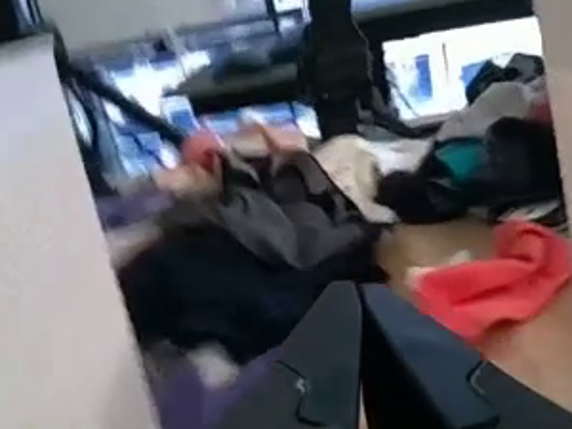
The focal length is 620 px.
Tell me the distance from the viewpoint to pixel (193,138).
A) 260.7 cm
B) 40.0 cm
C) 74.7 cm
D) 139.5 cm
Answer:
C
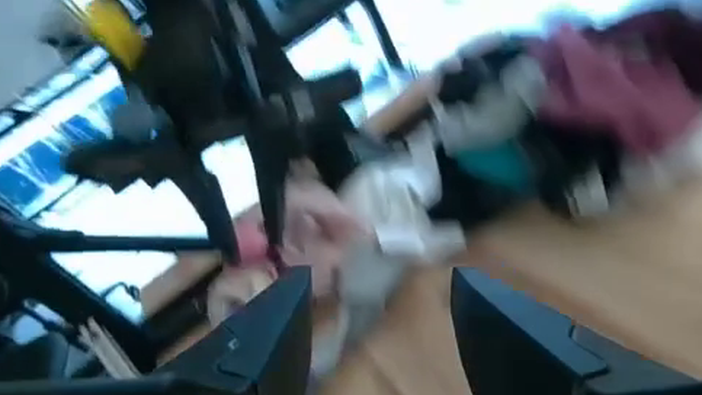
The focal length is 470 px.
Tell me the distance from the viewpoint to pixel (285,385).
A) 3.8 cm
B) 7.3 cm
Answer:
B
